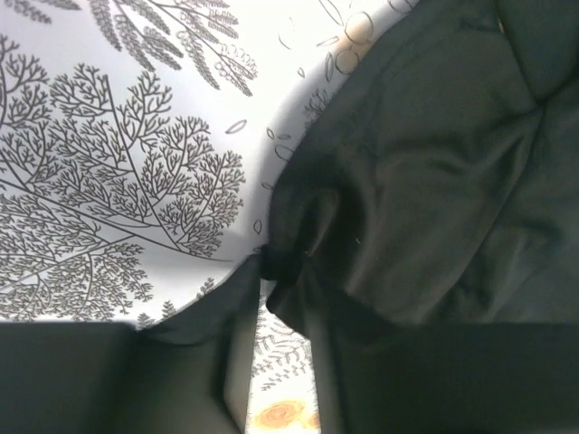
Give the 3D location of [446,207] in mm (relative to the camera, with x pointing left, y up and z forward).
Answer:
(-74, 6, 160)

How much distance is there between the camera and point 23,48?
0.088 m

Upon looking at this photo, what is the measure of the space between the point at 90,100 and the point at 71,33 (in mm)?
17

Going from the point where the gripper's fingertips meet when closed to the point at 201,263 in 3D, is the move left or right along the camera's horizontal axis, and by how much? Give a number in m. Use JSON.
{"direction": "left", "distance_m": 0.031}

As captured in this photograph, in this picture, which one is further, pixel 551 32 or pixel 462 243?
pixel 462 243

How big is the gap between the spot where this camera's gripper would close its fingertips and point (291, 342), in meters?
0.063

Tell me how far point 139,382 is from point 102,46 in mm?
92

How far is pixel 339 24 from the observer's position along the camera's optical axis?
0.105m

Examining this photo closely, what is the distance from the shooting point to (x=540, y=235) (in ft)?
0.600

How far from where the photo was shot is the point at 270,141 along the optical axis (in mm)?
121

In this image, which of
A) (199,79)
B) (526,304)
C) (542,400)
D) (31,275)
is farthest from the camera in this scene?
(526,304)

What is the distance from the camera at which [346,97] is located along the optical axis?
11.8 cm

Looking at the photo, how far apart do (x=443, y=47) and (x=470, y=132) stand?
0.038m

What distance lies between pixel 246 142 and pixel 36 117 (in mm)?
60

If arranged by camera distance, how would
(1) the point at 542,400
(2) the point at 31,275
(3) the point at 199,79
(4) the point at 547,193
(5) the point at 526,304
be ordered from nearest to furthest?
(1) the point at 542,400, (3) the point at 199,79, (2) the point at 31,275, (4) the point at 547,193, (5) the point at 526,304

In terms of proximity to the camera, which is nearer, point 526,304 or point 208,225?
point 208,225

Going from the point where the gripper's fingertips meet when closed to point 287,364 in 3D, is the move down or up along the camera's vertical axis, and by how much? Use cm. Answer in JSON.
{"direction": "down", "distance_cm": 6.5}

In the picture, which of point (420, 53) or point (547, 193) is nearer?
point (420, 53)

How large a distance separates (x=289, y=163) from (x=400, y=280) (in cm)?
9.1

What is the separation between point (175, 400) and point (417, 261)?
162 mm

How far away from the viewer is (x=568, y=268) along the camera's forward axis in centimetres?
21.1

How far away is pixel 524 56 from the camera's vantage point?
12.6 cm

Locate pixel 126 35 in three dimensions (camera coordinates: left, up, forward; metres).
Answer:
(0.041, 0.048, 0.092)

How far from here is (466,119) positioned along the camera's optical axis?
0.137 m

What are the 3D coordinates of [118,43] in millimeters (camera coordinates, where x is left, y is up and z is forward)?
(43, 46, 92)

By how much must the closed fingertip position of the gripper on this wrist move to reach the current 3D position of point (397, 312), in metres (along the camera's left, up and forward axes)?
(-0.063, -0.031, 0.040)

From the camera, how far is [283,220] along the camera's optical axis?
138 millimetres
